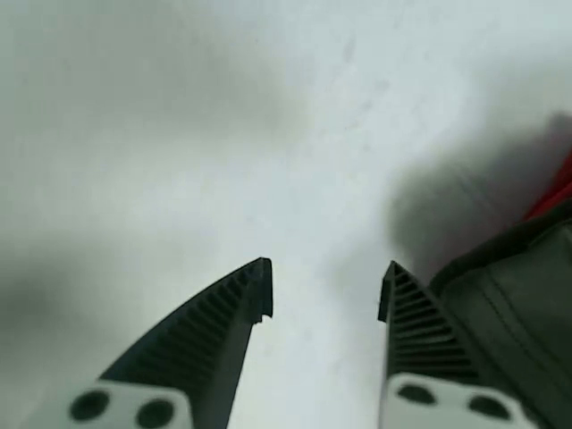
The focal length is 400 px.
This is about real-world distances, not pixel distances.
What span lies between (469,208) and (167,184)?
0.149m

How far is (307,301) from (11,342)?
0.441 ft

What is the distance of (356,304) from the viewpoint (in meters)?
0.203

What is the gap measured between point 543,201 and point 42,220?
23.6 cm

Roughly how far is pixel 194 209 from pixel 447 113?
5.16 inches

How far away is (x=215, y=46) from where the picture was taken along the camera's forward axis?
179 mm

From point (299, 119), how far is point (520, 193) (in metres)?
0.121

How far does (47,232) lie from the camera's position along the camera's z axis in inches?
6.95

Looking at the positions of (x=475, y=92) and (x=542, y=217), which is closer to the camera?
(x=542, y=217)

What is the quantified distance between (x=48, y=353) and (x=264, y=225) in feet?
0.370

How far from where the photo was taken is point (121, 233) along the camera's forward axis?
0.182 m

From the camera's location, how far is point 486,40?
0.651 ft

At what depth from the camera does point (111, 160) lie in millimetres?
177

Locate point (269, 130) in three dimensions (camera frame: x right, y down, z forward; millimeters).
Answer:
(-12, -39, 187)

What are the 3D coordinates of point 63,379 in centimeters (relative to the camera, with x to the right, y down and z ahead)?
(-10.5, 7.5, 18.4)

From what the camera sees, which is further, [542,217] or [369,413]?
[369,413]

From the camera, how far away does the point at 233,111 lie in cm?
18.3

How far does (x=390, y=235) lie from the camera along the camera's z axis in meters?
0.202

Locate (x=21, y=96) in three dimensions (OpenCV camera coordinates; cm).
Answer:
(-11.4, -5.0, 16.9)

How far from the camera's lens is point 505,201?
209mm
